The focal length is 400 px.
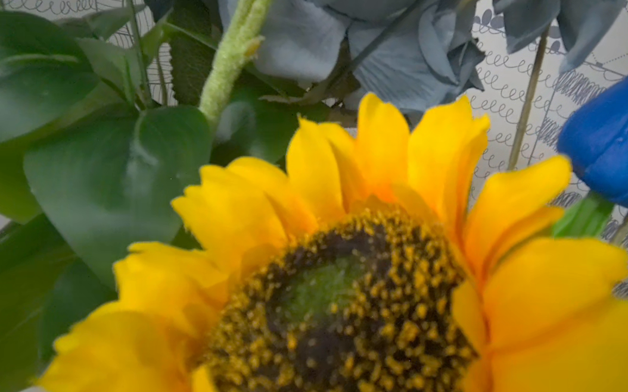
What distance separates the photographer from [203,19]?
16.1 centimetres

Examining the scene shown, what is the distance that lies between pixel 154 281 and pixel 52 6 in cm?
52.8

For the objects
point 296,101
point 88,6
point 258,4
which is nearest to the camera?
point 258,4

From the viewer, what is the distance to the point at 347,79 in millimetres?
156

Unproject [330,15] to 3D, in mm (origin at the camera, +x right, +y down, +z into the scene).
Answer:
(7, -58, 138)

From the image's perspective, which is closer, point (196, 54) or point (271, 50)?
point (271, 50)

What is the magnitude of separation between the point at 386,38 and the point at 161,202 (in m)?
0.09

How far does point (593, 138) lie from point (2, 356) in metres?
0.17

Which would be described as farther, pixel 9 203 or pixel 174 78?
pixel 174 78

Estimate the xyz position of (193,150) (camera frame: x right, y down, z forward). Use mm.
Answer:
(-33, -13, 127)

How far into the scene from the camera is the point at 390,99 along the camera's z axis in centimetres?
15.3

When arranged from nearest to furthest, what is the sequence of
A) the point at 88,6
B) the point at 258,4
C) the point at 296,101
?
the point at 258,4, the point at 296,101, the point at 88,6

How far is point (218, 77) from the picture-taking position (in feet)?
0.42

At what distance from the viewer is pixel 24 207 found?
129 millimetres

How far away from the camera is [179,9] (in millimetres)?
162

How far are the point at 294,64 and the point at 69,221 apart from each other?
71mm

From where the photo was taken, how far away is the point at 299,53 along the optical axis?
5.25 inches

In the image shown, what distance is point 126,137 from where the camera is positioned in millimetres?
128

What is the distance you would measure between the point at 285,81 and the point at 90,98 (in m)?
0.06

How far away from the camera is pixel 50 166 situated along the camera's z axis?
12.0cm

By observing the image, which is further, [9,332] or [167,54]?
[167,54]

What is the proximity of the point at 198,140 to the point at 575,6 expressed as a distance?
0.398ft

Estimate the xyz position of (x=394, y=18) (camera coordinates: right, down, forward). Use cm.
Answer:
(2.9, -6.0, 13.9)
